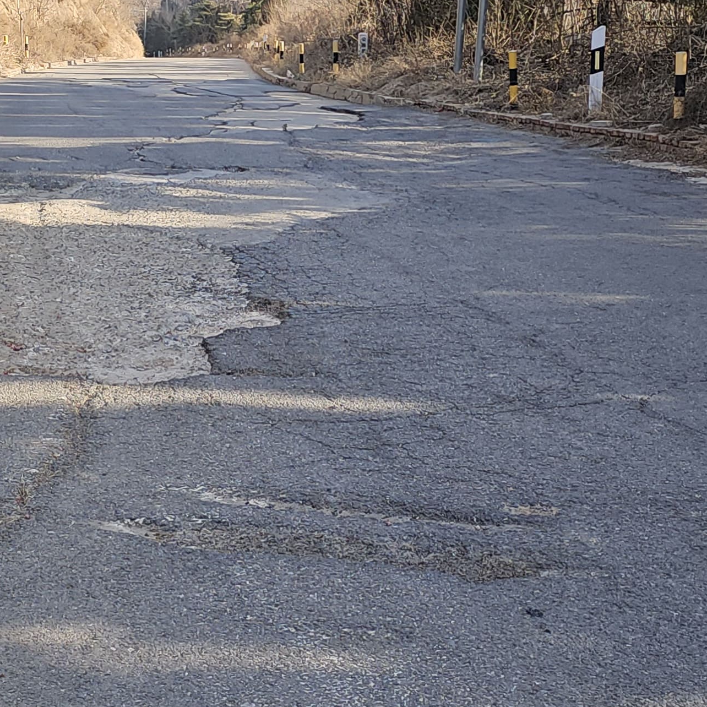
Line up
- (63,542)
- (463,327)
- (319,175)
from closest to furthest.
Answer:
1. (63,542)
2. (463,327)
3. (319,175)

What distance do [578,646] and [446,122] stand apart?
18290 millimetres

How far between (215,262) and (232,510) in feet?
15.1

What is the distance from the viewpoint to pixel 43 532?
14.8 ft

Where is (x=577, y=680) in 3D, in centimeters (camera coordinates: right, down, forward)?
(61, 89, 360)

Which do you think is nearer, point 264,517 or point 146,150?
point 264,517

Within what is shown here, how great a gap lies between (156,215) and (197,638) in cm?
784

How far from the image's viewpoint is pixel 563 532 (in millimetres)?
4608

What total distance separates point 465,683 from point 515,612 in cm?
47

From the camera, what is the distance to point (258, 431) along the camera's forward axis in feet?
18.4

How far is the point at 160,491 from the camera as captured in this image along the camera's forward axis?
16.1 feet

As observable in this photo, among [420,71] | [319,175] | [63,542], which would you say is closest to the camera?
[63,542]

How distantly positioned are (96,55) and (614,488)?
6674cm

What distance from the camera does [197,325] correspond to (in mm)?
7411

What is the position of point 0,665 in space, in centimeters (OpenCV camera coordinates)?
(-100, 88, 358)

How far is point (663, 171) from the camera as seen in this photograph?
14181mm

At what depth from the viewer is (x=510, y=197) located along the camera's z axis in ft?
40.3

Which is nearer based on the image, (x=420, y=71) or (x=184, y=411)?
(x=184, y=411)

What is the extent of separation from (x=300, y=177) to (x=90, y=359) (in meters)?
7.29

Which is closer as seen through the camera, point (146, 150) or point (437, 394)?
point (437, 394)

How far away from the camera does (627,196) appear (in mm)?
12282

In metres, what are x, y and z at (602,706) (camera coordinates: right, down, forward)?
(0.65, 0.92, 3.48)

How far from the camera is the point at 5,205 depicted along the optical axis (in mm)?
11820
